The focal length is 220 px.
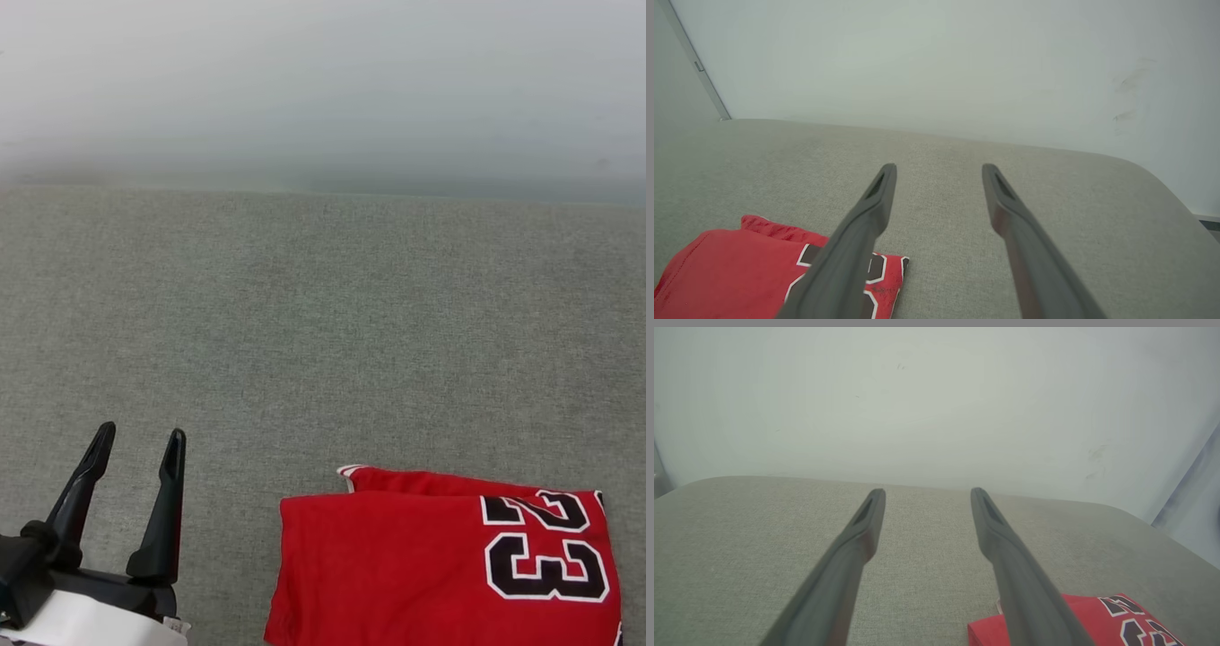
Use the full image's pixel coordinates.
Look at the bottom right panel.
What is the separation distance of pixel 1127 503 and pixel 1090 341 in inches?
28.19

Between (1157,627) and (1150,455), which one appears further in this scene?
(1150,455)

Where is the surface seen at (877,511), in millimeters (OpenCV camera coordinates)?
(-25, 14, 92)

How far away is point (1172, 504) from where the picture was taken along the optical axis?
0.95 metres

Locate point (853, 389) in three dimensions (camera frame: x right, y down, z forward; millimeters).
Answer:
(-217, -236, 570)

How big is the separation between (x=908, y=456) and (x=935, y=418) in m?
0.14

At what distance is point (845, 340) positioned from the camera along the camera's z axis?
52.2 cm

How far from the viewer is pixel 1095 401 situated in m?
0.69

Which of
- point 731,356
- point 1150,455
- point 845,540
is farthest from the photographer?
point 1150,455

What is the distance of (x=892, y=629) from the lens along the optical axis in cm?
20.7

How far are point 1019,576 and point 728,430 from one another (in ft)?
2.59

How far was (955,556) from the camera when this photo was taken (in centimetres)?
30.5

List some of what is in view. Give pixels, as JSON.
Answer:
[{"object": "garment", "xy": [1089, 625]}]

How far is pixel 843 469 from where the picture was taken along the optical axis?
660 mm

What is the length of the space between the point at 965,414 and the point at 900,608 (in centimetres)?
54.5

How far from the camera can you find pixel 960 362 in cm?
58.2

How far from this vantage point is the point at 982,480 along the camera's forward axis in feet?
2.45

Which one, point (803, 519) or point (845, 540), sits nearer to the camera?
point (845, 540)
